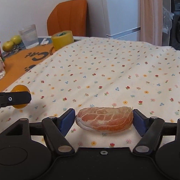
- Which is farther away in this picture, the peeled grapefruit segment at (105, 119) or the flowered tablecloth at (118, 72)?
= flowered tablecloth
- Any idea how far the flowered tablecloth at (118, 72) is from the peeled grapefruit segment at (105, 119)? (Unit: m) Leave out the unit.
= 0.181
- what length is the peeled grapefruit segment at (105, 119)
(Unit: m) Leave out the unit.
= 0.056
